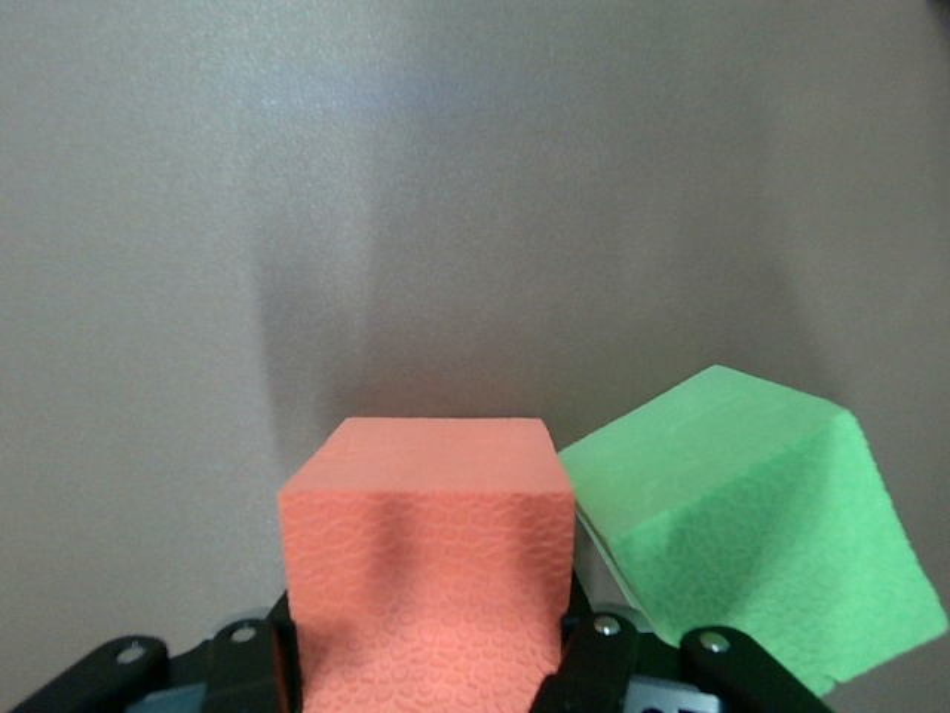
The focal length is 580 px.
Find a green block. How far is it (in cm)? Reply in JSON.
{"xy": [734, 498], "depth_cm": 12.2}
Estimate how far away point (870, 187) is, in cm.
17.2
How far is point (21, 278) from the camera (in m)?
0.16
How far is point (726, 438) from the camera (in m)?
0.14
